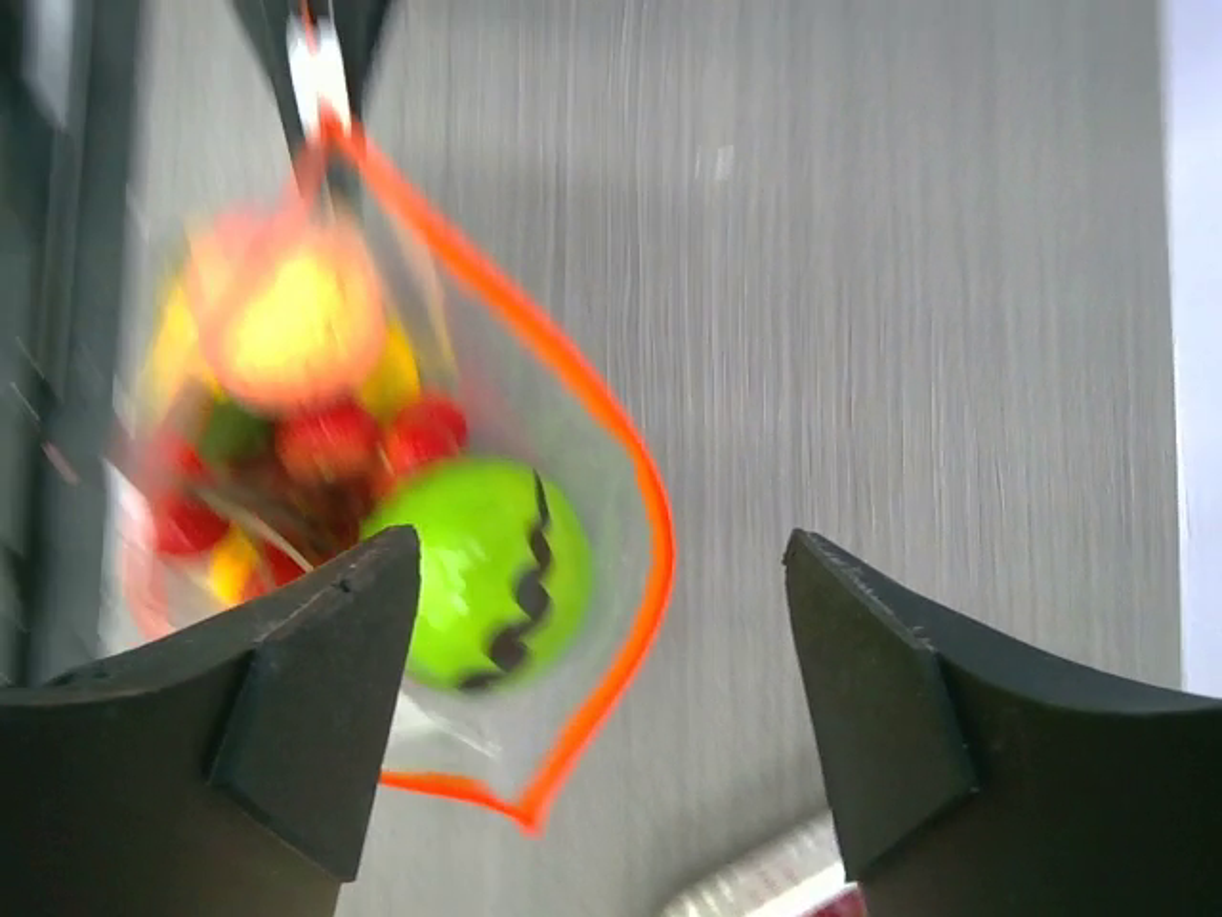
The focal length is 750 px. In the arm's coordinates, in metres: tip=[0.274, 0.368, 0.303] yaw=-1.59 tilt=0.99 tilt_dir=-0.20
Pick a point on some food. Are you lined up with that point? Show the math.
Food: pixel (506, 568)
Going straight down, the gripper lands at: (523, 538)
Gap right in the picture: about -0.006 m
Gap up in the picture: about -0.009 m
Picture right, in the arm's axes = (cos(yaw), sin(yaw)) = (cos(-1.59), sin(-1.59)) = (-0.019, -1.000)
Picture up, in the arm's axes = (-sin(yaw), cos(yaw)) = (1.000, -0.019)
Move = gap right * picture right + gap up * picture up = -0.006 * (-0.019, -1.000) + (-0.009) * (1.000, -0.019) = (-0.009, 0.006) m
New position = tip + move = (0.274, 0.368) + (-0.009, 0.006) = (0.265, 0.374) m
Distance to move = sqrt((-0.009)^2 + 0.006^2) = 0.011 m
Lined up (within 0.02 m)? 0.011 < 0.02, so yes
